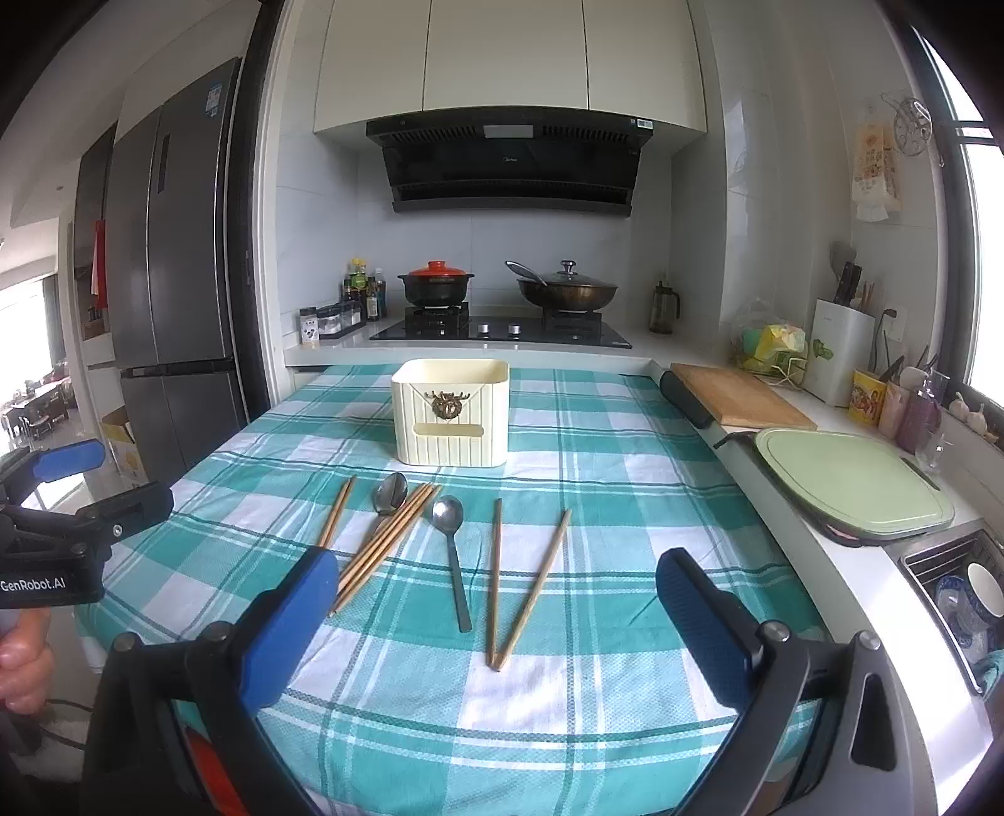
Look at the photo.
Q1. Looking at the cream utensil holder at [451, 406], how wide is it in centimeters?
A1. approx. 15.8cm

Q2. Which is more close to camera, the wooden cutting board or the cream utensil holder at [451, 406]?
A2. the cream utensil holder

